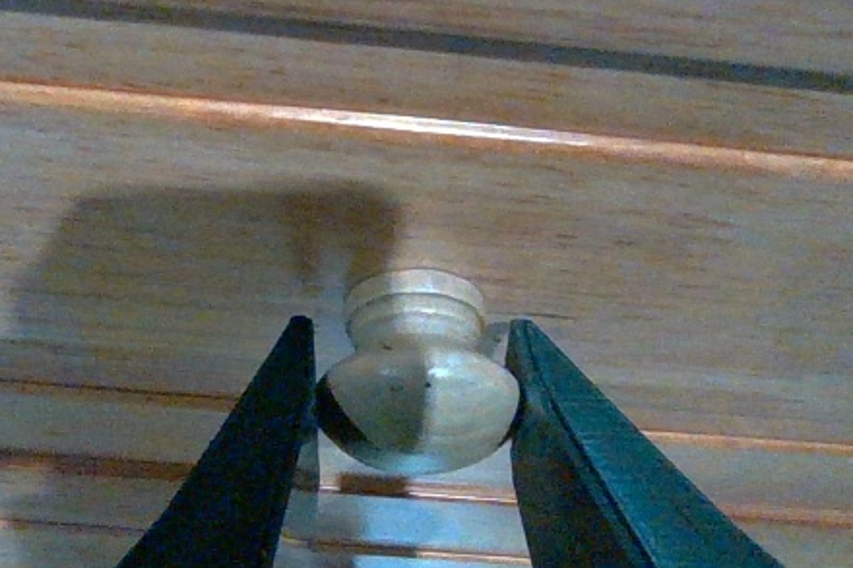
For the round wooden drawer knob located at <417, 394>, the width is 2.0 cm.
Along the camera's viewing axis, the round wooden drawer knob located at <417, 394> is 8.3 cm out.
